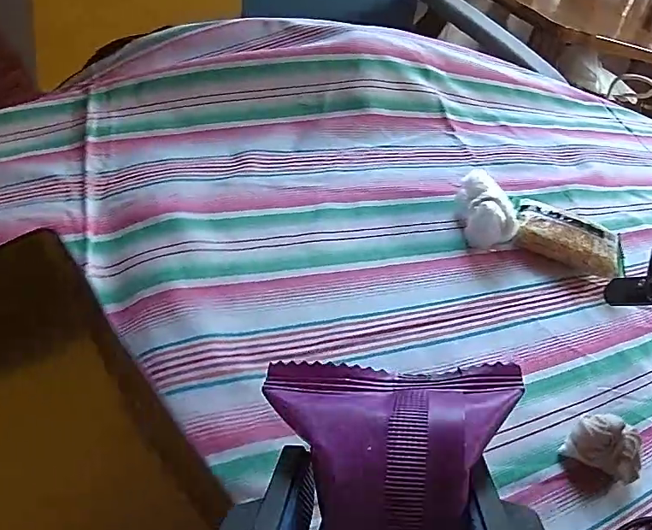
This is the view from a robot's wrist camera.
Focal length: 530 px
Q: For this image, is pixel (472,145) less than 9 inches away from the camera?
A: nope
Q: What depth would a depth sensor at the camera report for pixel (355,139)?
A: approximately 18.5 inches
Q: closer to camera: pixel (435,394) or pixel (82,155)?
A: pixel (435,394)
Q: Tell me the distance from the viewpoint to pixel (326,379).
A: approximately 4.4 inches
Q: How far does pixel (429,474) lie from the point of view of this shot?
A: approximately 3.7 inches
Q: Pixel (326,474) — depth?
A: approximately 3.9 inches
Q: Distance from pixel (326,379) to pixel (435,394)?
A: approximately 0.9 inches
